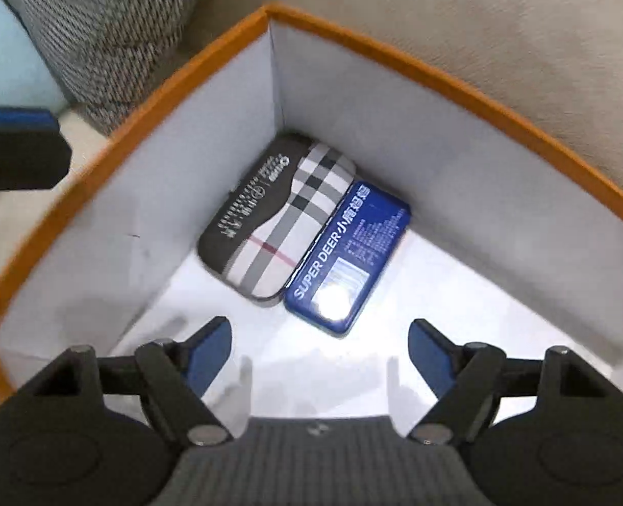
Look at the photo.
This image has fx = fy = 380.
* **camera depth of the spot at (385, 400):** 22.5 cm.
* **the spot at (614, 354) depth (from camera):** 21.6 cm.
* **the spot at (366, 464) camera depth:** 5.1 cm.
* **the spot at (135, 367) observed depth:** 8.2 cm.
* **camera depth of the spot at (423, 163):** 22.0 cm.
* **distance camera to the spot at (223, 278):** 24.4 cm.
